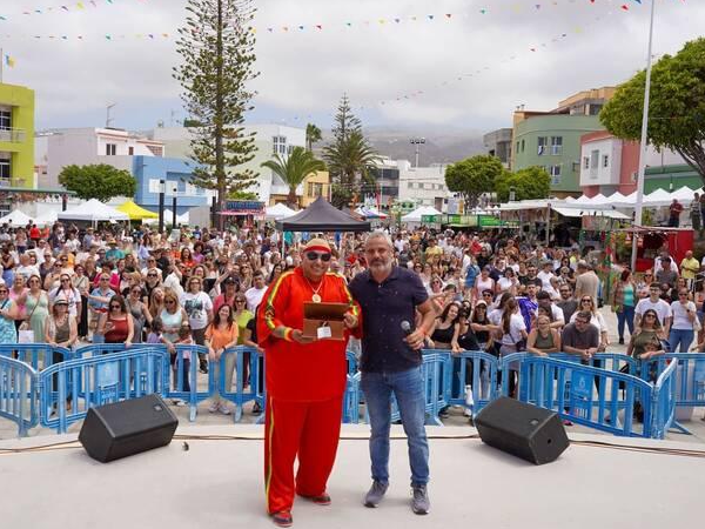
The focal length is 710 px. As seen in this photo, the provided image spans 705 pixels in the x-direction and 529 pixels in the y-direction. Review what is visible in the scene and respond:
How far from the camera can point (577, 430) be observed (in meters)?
7.49

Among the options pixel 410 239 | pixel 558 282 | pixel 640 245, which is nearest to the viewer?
pixel 558 282

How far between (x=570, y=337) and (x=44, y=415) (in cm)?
555

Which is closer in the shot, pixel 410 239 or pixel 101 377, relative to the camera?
pixel 101 377

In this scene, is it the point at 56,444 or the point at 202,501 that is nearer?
the point at 202,501

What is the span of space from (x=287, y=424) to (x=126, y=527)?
1.02m

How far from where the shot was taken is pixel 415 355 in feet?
13.7

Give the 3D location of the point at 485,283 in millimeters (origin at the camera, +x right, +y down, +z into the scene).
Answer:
(2340, 339, 12552)

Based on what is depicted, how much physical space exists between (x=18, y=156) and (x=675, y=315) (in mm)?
43667

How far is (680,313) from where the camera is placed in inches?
397

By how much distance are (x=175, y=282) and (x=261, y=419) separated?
441 cm

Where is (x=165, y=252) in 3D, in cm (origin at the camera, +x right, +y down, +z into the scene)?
(-421, -28, 1579)

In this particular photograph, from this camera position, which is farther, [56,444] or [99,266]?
[99,266]

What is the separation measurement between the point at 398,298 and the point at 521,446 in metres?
1.70

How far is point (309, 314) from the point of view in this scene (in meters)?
3.80

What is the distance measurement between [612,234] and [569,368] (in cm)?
1639

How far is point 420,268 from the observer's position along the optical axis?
1583cm

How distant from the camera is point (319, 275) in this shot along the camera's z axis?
4.10 m

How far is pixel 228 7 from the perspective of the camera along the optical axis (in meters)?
32.3

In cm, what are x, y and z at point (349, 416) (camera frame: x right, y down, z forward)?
(-3, 146, 682)

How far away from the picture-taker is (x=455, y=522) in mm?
4057

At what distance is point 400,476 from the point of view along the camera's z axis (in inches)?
187

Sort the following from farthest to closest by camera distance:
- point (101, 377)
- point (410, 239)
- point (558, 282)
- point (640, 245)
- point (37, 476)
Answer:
1. point (410, 239)
2. point (640, 245)
3. point (558, 282)
4. point (101, 377)
5. point (37, 476)
